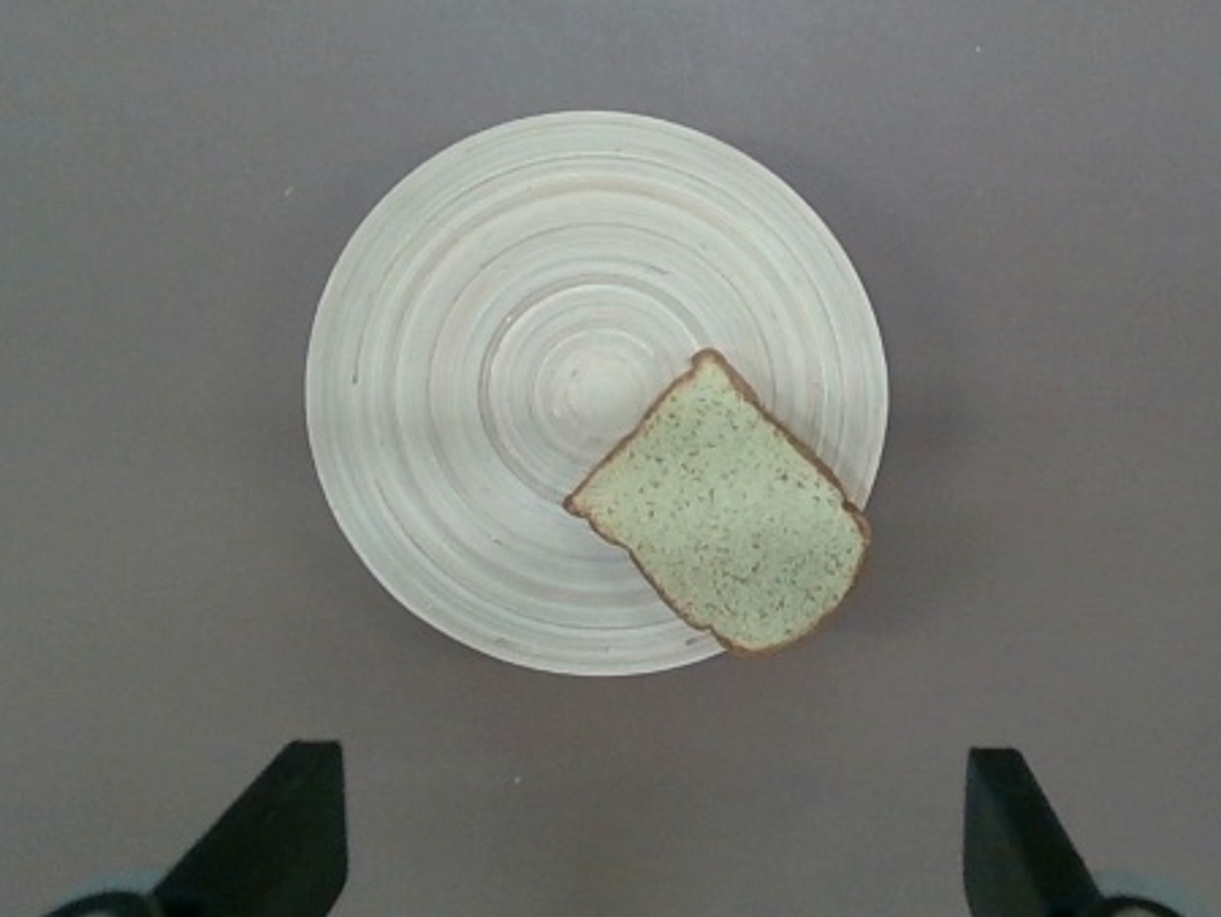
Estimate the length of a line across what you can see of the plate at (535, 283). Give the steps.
True size ~ 29.8 cm
Edge pixels: (392, 589), (782, 185)
Size in pixels = sqrt((782 - 392)**2 + (589 - 185)**2) = 562 px
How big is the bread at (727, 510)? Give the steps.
True size ~ 14.0 cm
Edge pixels: (638, 425), (832, 610)
Size in pixels = sqrt((832 - 638)**2 + (610 - 425)**2) = 268 px
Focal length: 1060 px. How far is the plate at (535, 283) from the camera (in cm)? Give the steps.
Distance from the camera = focal length * true size / size in pixels = 1060 * 29.8 / 562 = 56.2 cm
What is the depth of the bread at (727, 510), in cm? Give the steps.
Distance from the camera = focal length * true size / size in pixels = 1060 * 14.0 / 268 = 55.4 cm
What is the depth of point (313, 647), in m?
0.60
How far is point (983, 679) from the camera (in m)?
0.62
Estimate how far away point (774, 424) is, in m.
0.55
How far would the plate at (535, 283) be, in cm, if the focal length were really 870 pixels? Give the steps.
Distance from the camera = focal length * true size / size in pixels = 870 * 29.8 / 562 = 46.1 cm
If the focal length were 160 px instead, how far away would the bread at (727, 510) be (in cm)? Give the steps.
Distance from the camera = focal length * true size / size in pixels = 160 * 14.0 / 268 = 8.4 cm
